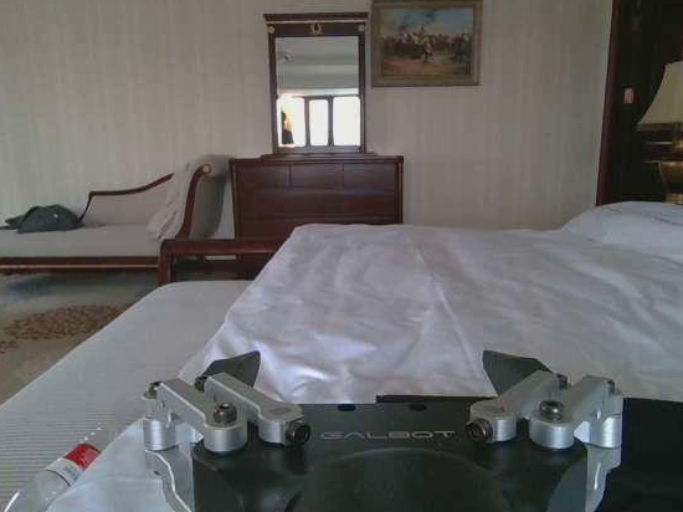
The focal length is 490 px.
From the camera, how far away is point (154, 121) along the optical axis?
3.63m

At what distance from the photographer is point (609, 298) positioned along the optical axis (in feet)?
3.04

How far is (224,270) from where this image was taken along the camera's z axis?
3.73 metres

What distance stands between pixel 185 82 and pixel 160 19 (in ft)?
1.54

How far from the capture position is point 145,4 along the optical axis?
3483mm

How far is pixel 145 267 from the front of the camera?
3.23 metres

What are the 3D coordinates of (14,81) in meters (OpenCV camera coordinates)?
(-2.406, -1.284, 3.587)

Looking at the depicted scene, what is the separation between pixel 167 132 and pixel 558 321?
11.287 feet

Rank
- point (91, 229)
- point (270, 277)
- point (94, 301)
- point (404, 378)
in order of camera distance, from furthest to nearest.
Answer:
point (91, 229), point (94, 301), point (270, 277), point (404, 378)

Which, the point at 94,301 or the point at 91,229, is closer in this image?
the point at 94,301

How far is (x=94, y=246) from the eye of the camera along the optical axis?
3066 mm

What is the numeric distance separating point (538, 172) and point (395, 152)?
1094 millimetres

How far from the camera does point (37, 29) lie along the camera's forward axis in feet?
11.54

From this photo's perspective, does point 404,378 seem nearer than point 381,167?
Yes

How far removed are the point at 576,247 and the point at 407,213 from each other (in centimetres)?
239.4

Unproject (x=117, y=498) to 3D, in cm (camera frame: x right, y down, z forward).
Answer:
(-17.4, 18.8, 38.2)

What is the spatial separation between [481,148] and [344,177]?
113.5 centimetres

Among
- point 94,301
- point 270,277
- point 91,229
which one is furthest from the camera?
point 91,229

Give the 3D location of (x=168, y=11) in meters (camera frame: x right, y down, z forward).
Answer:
(-1.243, -1.753, 3.491)

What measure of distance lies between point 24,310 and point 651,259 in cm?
316.7

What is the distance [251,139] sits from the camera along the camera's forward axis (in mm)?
3651

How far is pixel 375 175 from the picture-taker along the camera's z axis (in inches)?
128.09

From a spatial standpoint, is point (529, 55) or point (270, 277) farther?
point (529, 55)
